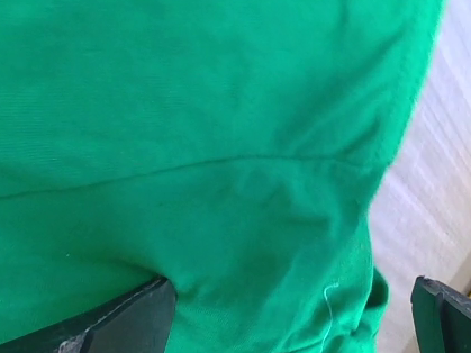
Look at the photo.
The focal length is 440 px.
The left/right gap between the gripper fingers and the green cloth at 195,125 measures 3 centimeters to the left.
